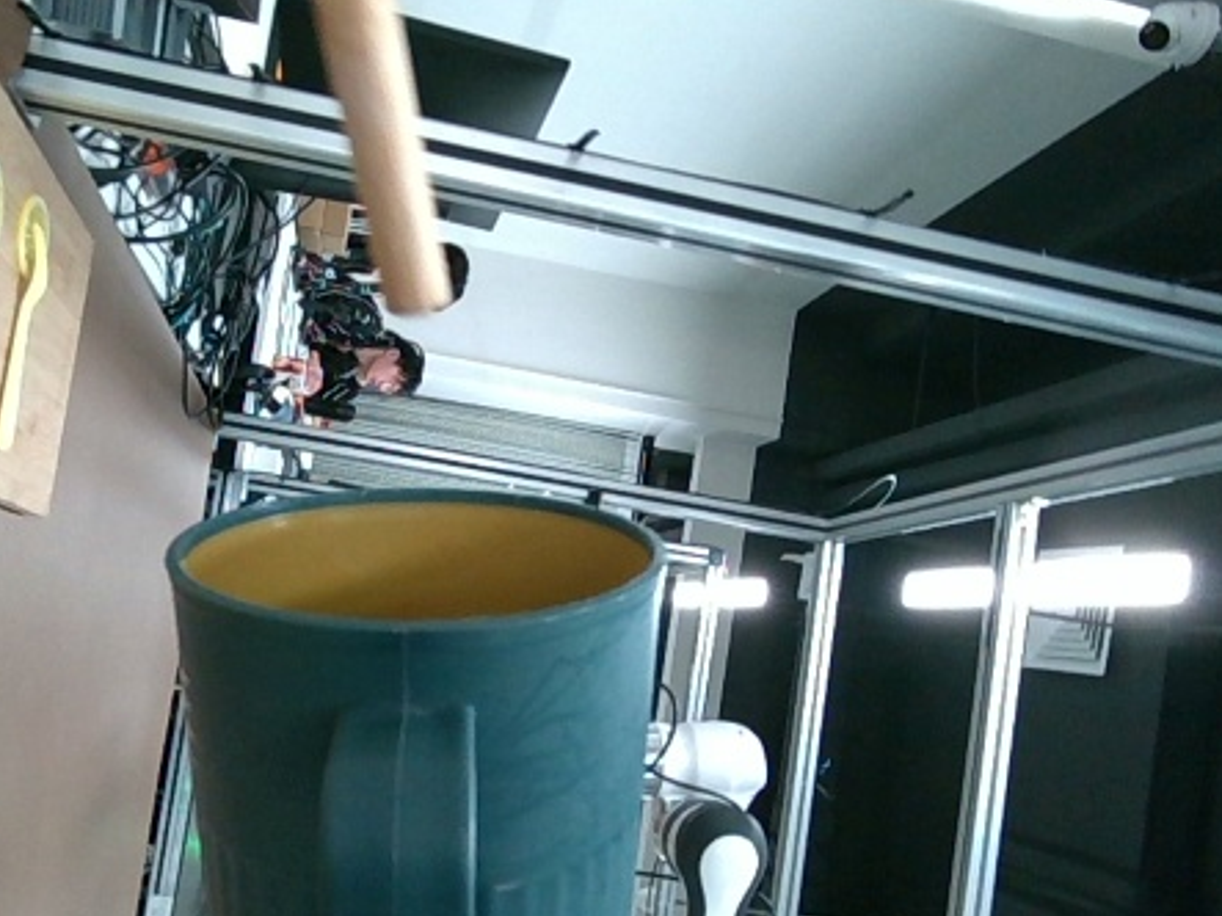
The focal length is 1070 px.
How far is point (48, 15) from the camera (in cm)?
72.5
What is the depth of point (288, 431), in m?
1.885
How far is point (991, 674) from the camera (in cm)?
134.6
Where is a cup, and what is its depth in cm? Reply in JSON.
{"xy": [420, 669], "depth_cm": 13.5}
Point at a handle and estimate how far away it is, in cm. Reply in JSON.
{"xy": [401, 801], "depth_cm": 12.3}
